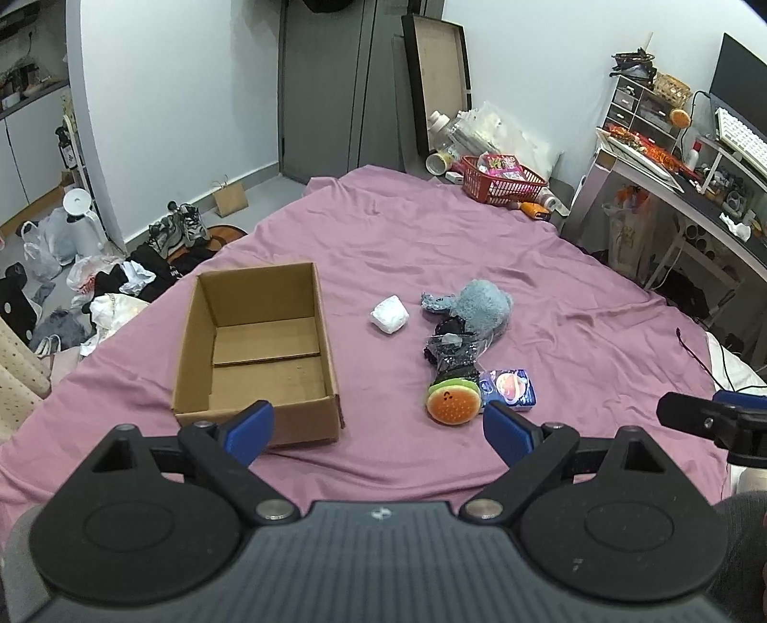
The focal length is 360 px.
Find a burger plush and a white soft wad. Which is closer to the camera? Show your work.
Burger plush: pixel (453, 401), depth ≈ 36.0 cm
White soft wad: pixel (389, 314), depth ≈ 46.4 cm
Compare the depths: 36.0 < 46.4
Closer: burger plush
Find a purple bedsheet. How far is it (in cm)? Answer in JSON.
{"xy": [551, 269], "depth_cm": 58.6}
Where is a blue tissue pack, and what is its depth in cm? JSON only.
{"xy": [511, 388], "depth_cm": 39.3}
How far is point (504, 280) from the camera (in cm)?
55.7
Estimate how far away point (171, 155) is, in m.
1.13
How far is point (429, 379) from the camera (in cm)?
42.2
